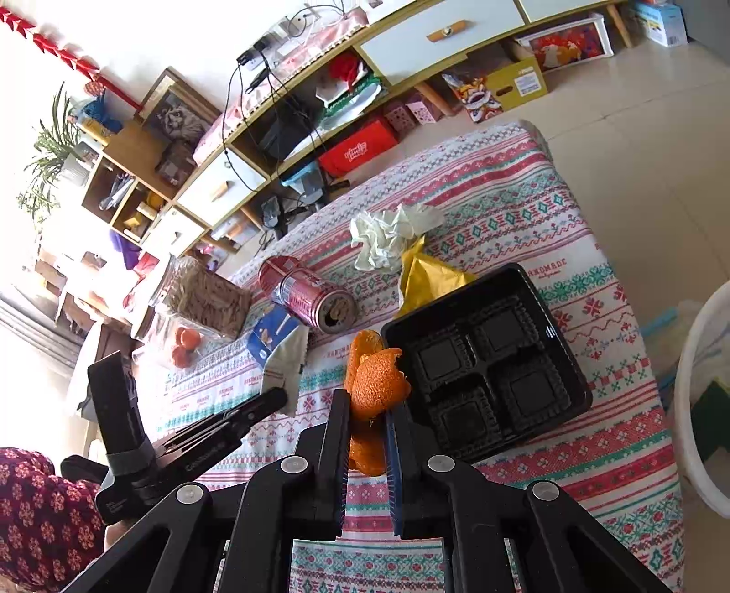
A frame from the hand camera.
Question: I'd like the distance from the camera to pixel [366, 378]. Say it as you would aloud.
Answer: ninety-three millimetres

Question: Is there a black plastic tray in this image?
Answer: yes

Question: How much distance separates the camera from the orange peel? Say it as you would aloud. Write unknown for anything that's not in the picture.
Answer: eighty-nine millimetres

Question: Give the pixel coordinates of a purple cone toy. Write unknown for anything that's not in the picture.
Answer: unknown

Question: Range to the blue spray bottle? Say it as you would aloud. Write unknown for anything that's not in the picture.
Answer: unknown

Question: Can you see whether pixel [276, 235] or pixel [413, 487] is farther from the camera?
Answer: pixel [276, 235]

